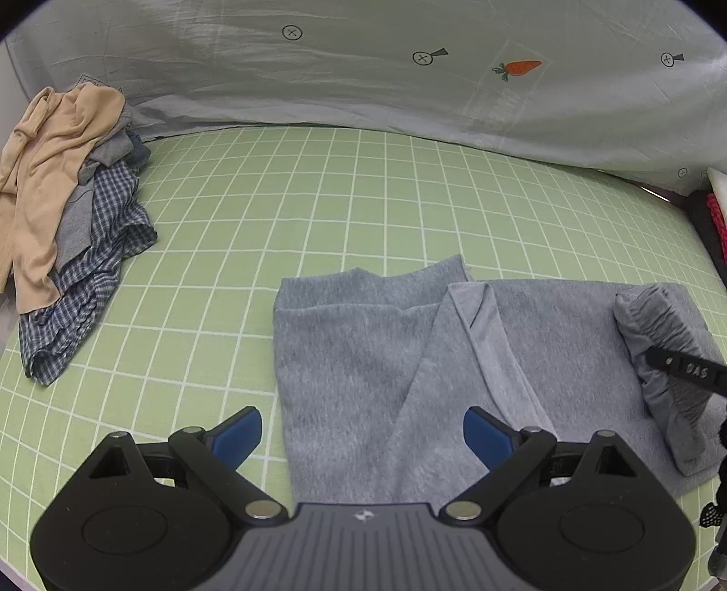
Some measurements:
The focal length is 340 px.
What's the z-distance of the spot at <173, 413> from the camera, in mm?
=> Roughly 224 mm
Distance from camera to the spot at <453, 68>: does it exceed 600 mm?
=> No
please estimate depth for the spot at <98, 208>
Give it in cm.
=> Roughly 29.5 cm
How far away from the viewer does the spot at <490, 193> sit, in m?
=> Roughly 0.383 m
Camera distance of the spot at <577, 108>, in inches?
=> Roughly 13.8 in
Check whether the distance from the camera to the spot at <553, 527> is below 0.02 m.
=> No
